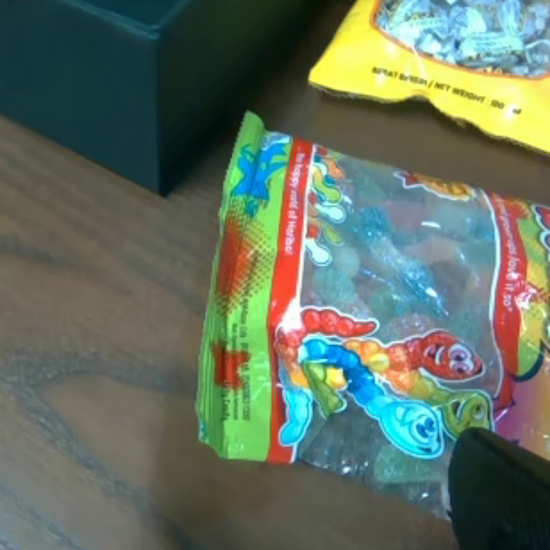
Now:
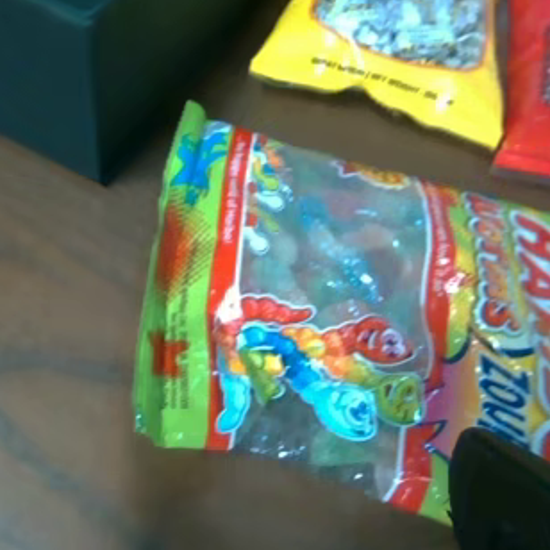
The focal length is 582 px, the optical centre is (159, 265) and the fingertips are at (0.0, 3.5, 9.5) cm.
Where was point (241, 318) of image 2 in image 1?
[303, 330]
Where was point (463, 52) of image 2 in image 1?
[532, 60]
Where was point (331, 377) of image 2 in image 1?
[395, 392]
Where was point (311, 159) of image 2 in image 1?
[373, 170]
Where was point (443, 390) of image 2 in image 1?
[514, 408]
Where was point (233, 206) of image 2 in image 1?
[293, 217]
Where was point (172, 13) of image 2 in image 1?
[234, 25]
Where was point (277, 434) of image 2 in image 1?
[340, 449]
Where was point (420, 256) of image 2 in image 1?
[489, 270]
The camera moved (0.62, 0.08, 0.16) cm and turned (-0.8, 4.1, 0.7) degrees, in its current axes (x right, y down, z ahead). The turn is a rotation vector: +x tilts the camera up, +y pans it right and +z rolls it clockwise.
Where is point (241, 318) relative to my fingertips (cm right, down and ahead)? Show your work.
In image 1: (303, 330)
Lens distortion: small
Without the rotation = (303, 330) rotated by (0.8, -4.1, -0.7) degrees = (260, 319)
Shift in x = 260 - 241 = 19 px
Pixels from centre = 260 - 159 = 101 px
Depth = (focal length * move right - pixels from centre * move ahead) / shift = (582 * 0.62 - 101 * 0.16) / 19 = (360.84 - 16.16) / 19 = 344.68 / 19 = 18.1 cm
Right of the camera = (x - centre x) * depth / focal length = (241 - 159) * 18.1 / 582 = 2.6 cm
Down from the camera = (y - centre y) * depth / focal length = (318 - 265) * 18.1 / 582 = 1.6 cm
From the fingertips = (right, down, depth) - fingertips = (2.6, 1.6, 18.1) - (0.0, 3.5, 9.5) = (2.6, -1.9, 8.6) cm
Between the fingers? no
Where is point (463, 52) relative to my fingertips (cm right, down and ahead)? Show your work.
In image 1: (532, 60)
Lens distortion: small
Without the rotation = (532, 60) rotated by (0.8, -4.1, -0.7) degrees = (475, 55)
Shift in x = 475 - 463 = 12 px
Pixels from centre = 475 - 159 = 316 px
Depth = (focal length * move right - pixels from centre * move ahead) / shift = (582 * 0.62 - 316 * 0.16) / 12 = (360.84 - 50.56) / 12 = 310.28 / 12 = 25.9 cm
Right of the camera: about 13.8 cm
Down from the camera: about -9.5 cm
From the fingertips = (right, down, depth) - fingertips = (13.8, -9.5, 25.9) - (0.0, 3.5, 9.5) = (13.8, -13.0, 16.4) cm
Between the fingers? no
